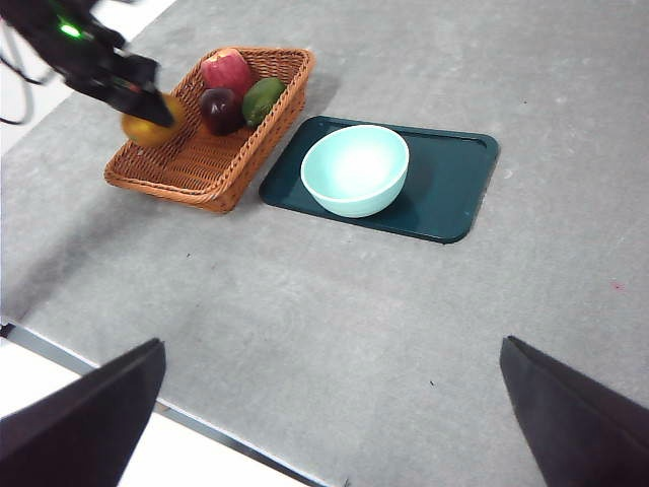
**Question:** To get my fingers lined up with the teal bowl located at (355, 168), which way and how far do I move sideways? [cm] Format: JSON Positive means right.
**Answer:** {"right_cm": 2.8}

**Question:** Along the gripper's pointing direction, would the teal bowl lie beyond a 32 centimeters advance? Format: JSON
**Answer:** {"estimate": true}

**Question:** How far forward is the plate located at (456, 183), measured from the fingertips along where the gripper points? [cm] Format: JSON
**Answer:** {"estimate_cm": 40.7}

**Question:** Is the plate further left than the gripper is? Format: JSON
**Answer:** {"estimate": false}

